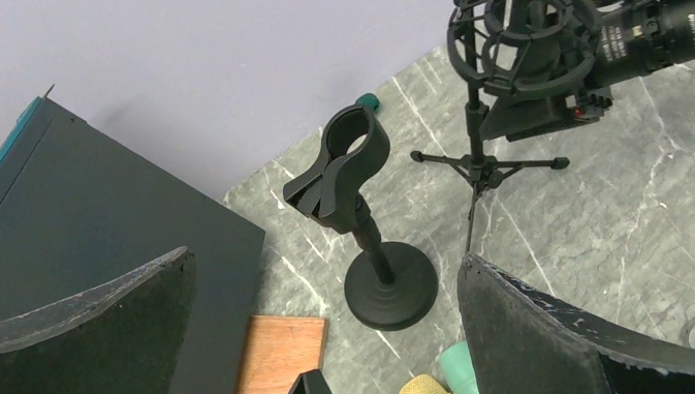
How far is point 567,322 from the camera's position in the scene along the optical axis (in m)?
0.089

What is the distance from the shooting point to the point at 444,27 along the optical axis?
2.446 ft

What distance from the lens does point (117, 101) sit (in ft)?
1.764

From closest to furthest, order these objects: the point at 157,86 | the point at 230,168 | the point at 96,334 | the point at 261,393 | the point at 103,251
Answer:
the point at 96,334 → the point at 103,251 → the point at 261,393 → the point at 157,86 → the point at 230,168

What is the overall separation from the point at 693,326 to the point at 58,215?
0.589 m

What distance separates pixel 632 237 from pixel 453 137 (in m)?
0.255

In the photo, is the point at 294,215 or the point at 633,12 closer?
the point at 633,12

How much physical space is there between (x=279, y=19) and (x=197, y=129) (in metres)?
0.185

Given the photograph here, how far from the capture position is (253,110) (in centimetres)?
64.3

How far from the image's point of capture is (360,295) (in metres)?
0.513

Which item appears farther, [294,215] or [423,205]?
[294,215]

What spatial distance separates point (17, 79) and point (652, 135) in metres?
0.736

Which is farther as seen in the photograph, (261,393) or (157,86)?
(157,86)

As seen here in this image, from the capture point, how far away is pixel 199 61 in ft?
1.850

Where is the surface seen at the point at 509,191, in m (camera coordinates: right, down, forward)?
(0.203, -0.006, 0.560)

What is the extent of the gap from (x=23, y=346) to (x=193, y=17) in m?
0.536

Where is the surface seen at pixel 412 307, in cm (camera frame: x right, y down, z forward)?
(7.2, 12.2, 49.1)

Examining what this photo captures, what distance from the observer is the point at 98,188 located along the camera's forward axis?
427 mm

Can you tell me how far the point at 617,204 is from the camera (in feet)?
1.680

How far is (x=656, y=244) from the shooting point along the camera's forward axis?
0.474 meters

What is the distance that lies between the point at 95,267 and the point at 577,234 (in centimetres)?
50.2

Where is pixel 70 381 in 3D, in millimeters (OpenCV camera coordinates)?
(-48, 32, 76)

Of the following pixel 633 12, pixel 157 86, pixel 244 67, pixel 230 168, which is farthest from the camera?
pixel 230 168
